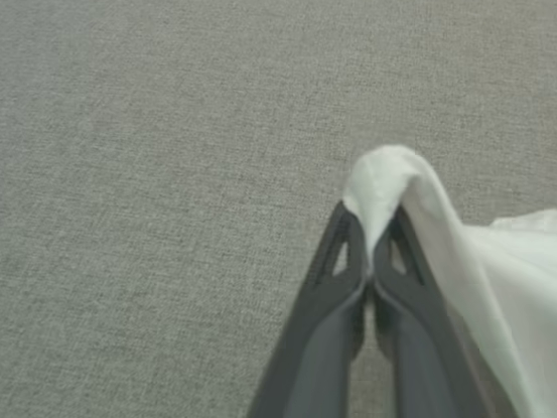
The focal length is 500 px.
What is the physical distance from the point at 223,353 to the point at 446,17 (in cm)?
23.6

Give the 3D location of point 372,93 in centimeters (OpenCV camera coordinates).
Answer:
(4.6, -5.8, 23.7)

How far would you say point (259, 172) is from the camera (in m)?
0.208

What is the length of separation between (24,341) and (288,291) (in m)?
0.086

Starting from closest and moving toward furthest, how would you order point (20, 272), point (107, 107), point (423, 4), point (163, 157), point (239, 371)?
point (239, 371)
point (20, 272)
point (163, 157)
point (107, 107)
point (423, 4)

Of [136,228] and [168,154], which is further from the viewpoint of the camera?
[168,154]

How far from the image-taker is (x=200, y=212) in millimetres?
198

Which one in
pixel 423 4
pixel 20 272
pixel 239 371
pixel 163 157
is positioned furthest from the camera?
pixel 423 4

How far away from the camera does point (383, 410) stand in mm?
149

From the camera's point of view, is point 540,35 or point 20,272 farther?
point 540,35

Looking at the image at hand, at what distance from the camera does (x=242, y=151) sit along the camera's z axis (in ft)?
0.711

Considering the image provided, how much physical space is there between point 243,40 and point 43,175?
12.6cm

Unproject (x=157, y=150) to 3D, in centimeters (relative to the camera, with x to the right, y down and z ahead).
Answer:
(-5.2, -2.6, 22.1)

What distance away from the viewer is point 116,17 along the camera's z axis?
304 millimetres

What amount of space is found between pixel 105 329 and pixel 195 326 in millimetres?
30

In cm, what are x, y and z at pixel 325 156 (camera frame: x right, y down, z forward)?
(2.0, -2.3, 21.0)

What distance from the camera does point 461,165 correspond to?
20.1 centimetres

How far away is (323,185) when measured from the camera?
0.200m

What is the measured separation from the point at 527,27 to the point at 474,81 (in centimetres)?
7.4

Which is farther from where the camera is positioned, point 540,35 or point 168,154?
point 540,35

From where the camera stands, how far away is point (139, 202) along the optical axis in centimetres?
20.3

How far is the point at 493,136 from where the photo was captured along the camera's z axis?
21.1 cm

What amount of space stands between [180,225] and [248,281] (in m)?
0.037
